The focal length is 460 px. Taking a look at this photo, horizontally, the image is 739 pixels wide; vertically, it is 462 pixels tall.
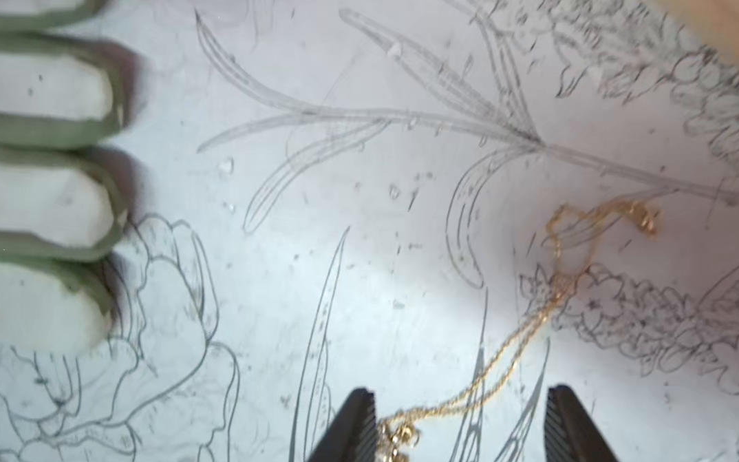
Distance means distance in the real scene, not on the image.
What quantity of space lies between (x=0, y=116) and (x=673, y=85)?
0.800 feet

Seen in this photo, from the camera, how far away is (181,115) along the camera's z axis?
18.8 centimetres

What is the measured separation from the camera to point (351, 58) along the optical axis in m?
0.164

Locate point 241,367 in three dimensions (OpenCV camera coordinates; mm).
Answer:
(-45, 45, 195)

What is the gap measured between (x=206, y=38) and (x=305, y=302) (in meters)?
0.098

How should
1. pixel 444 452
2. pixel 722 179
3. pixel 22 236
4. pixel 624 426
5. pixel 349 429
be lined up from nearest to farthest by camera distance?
pixel 349 429 < pixel 722 179 < pixel 624 426 < pixel 444 452 < pixel 22 236

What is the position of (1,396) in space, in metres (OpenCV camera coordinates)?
(-0.142, 0.058, 0.230)

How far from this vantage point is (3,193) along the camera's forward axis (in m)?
0.200

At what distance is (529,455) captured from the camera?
167 millimetres

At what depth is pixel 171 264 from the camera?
19.8 centimetres

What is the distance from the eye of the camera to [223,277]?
192 mm

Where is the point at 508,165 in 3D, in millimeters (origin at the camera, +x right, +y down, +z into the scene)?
(48, -21, 153)

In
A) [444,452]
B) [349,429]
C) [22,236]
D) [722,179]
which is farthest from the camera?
[22,236]

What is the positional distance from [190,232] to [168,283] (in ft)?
0.067

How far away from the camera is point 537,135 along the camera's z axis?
0.149 m

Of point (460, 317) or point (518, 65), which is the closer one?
point (518, 65)

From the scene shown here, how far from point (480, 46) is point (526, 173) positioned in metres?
0.044

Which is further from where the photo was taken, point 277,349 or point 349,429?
point 277,349

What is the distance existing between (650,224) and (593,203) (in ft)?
0.064

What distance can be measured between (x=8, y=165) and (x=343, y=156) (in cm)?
12.5

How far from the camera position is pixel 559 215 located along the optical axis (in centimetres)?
15.1

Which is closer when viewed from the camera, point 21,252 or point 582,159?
point 582,159

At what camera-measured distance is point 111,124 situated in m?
0.188
